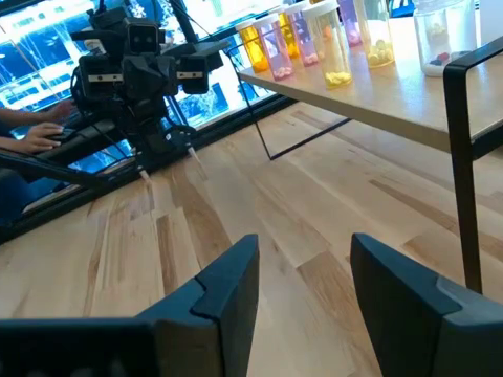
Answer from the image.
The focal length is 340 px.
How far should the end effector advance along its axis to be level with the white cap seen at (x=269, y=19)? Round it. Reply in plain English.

The white cap seen at (x=269, y=19) is 13 in ahead.

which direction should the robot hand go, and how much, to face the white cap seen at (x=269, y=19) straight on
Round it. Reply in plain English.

Needs 1 in to the left and 4 in up to point at the white cap seen at (x=269, y=19).

